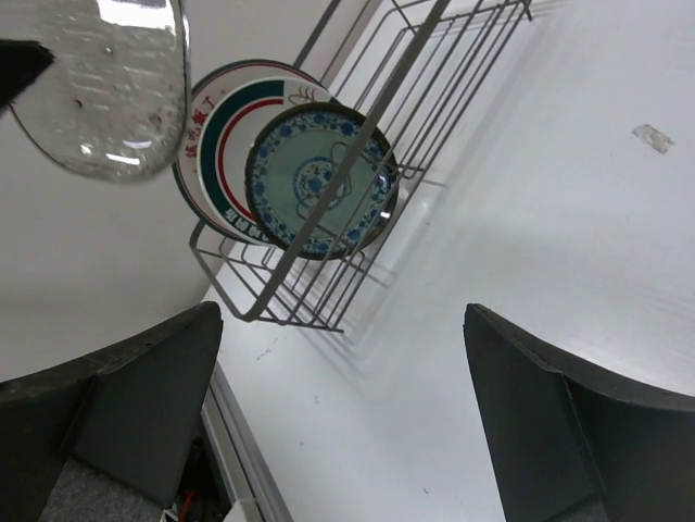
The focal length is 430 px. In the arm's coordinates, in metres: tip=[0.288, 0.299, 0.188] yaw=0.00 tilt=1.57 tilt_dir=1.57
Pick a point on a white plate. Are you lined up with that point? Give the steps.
White plate: pixel (235, 75)
Spot straight below the gripper: (558, 428)
Offset right in the picture ≈ -0.152 m
Offset up in the picture ≈ 0.351 m
Picture right, in the arm's axes = (cos(yaw), sin(yaw)) = (cos(0.00), sin(0.00)) = (1.000, 0.000)
Picture up, in the arm's axes = (-sin(yaw), cos(yaw)) = (0.000, 1.000)
Move = offset right × picture right + offset up × picture up = -0.152 × (1.000, 0.000) + 0.351 × (0.000, 1.000) = (-0.152, 0.351) m
Target = tip + move = (0.288, 0.299) + (-0.152, 0.351) = (0.136, 0.650) m
Length of the move = √((-0.152)² + 0.351²) = 0.382 m
Lined up (within 0.02 m)? 0.382 ≥ 0.02, so no
